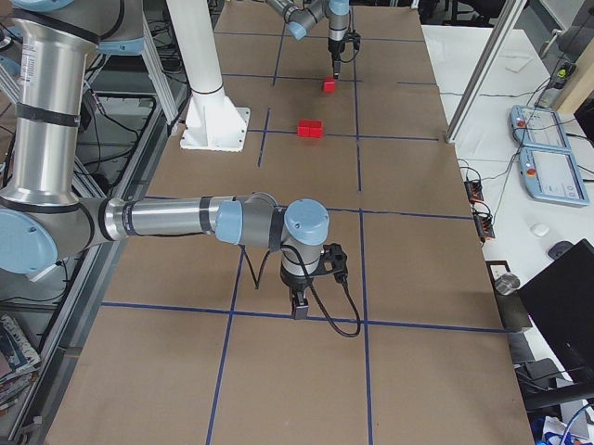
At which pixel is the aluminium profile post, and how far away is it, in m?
(512, 14), 1.016 m
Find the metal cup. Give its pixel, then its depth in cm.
(506, 284), 108.6 cm
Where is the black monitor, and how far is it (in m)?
(561, 298), 0.855 m
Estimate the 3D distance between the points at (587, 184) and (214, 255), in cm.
154.3
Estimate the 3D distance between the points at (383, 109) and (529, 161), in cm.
66.6
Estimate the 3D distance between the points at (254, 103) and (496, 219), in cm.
113.1
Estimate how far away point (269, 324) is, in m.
1.00
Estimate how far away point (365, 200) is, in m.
1.26
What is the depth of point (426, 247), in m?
1.15
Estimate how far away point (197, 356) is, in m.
0.95
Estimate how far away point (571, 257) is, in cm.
79.7
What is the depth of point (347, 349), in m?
0.96
